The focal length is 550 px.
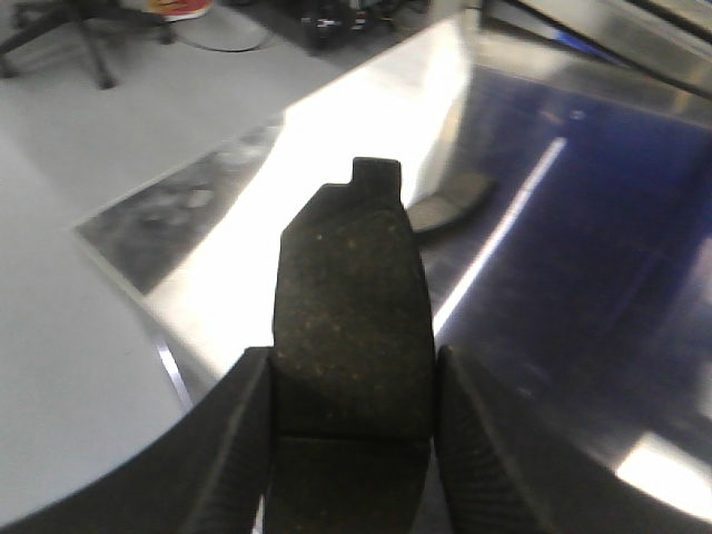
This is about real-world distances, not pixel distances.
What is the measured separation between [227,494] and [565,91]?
635 mm

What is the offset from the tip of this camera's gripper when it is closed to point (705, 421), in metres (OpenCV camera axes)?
(0.209, 0.072, 0.210)

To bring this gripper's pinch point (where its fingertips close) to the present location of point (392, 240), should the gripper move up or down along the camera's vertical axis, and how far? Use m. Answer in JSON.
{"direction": "up", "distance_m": 0.032}

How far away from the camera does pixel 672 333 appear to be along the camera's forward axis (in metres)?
0.40

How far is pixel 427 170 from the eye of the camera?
1.713 ft

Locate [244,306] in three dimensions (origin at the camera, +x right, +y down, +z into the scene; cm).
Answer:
(-8.0, 4.1, 39.6)

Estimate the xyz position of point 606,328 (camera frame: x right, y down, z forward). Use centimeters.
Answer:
(18.3, 5.8, 40.3)

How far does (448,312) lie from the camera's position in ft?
1.32

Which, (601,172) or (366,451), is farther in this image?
(601,172)

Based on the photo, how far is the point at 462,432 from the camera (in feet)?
0.31

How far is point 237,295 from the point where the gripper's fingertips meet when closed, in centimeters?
29.4

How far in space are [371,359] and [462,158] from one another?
1.476 ft

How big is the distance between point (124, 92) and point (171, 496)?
1905 mm

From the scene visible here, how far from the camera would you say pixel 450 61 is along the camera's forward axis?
2.152 feet

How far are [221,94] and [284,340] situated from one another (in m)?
1.81

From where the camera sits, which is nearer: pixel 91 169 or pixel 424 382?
pixel 424 382

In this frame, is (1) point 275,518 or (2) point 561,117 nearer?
(1) point 275,518

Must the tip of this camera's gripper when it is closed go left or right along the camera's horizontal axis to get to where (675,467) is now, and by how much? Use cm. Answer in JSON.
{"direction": "right", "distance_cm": 19.4}

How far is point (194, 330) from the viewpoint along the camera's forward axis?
38.1 cm

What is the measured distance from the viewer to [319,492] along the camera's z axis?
0.11 m

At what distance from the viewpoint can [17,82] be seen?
1.75 metres

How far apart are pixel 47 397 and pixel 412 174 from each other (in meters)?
0.97

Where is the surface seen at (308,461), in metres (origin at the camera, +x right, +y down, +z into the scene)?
(-0.009, 0.042, 0.110)

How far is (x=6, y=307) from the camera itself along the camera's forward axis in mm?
1239

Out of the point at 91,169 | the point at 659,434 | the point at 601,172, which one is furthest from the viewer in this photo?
the point at 91,169

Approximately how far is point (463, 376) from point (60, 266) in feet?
4.64

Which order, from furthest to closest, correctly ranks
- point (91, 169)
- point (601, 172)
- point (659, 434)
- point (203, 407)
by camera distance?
point (91, 169), point (601, 172), point (659, 434), point (203, 407)
